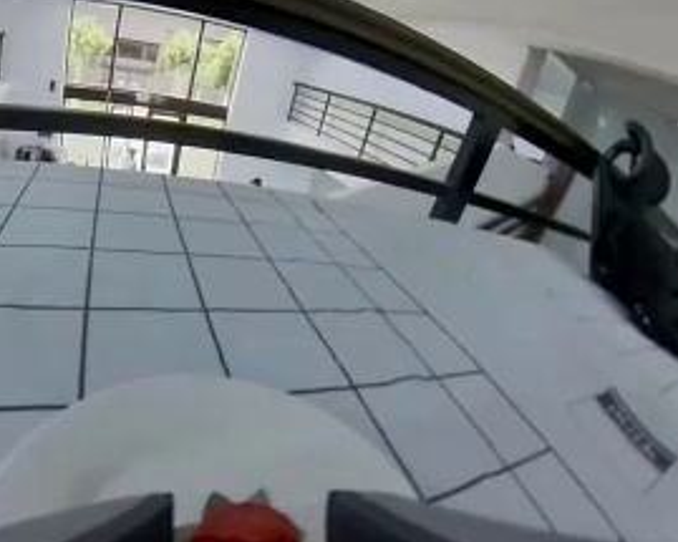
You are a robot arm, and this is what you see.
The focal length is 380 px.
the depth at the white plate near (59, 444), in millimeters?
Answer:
The white plate near (59, 444) sits about 96 mm away.
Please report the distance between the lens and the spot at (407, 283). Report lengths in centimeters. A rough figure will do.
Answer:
It's 35 cm away.
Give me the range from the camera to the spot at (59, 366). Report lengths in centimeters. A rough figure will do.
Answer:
13 cm.
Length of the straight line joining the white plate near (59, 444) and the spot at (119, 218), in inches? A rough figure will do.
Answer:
Approximately 9 in.
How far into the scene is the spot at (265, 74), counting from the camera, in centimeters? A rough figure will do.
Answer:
About 621 cm from the camera.
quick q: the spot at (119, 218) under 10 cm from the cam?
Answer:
no
